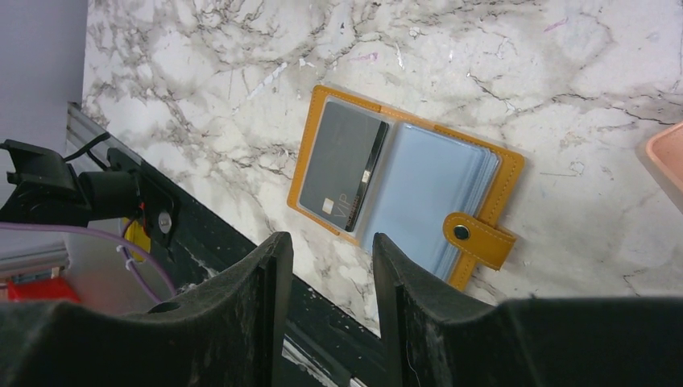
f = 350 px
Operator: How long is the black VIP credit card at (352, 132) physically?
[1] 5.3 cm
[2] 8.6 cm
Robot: 2
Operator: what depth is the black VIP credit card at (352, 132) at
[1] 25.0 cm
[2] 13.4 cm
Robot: 1
